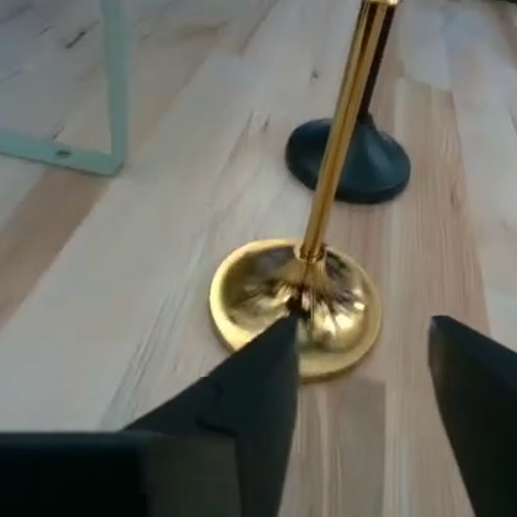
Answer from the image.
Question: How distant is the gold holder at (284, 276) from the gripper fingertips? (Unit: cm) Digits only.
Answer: 8

